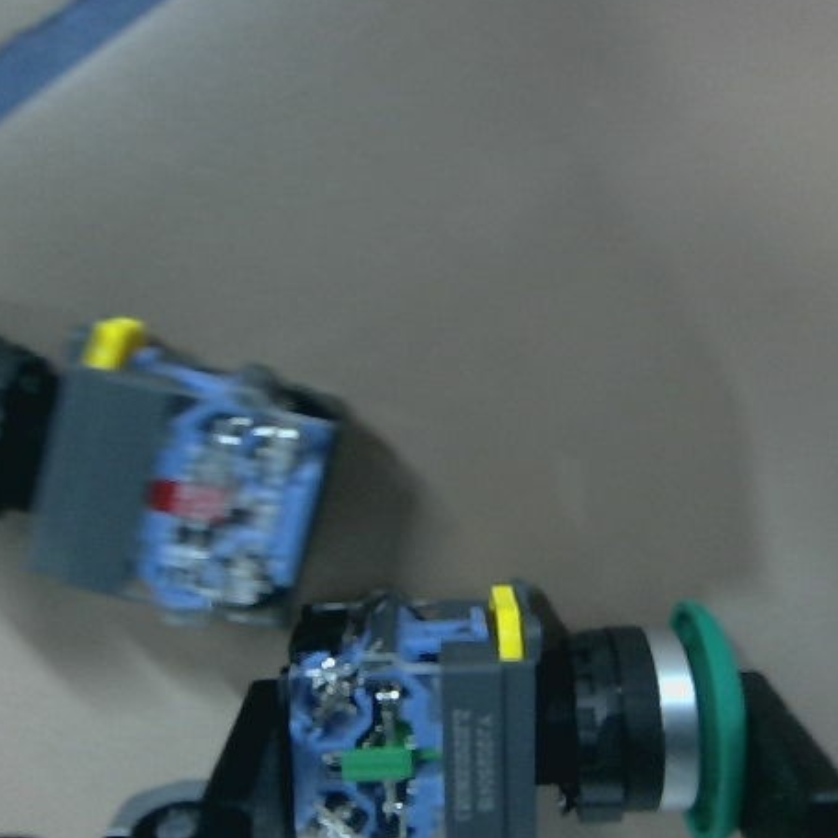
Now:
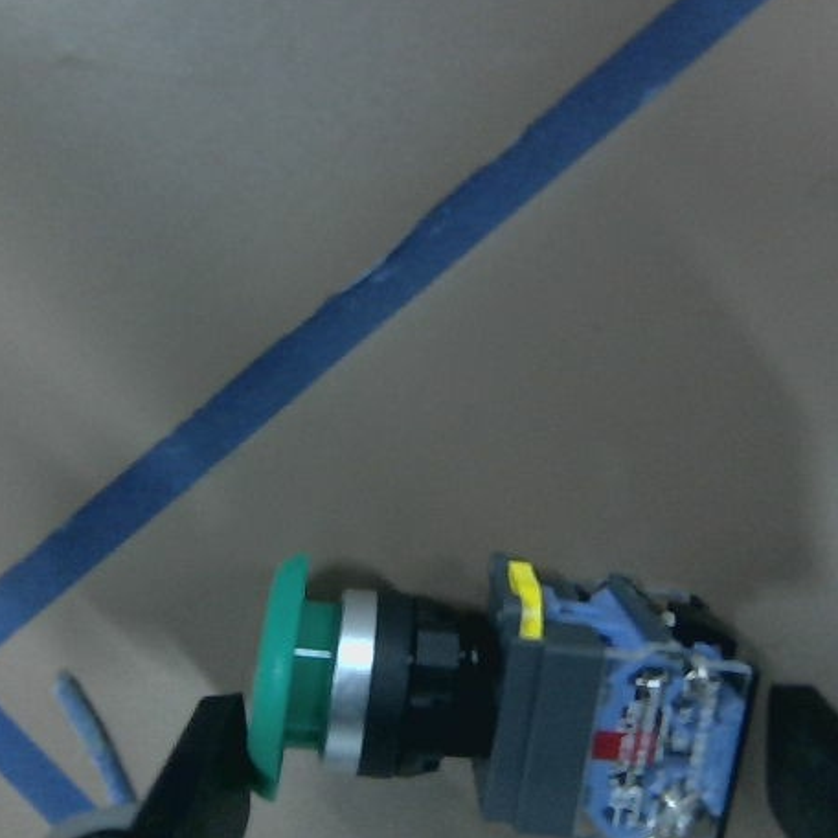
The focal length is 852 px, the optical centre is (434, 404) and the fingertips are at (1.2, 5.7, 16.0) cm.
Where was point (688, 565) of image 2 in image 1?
[352, 378]
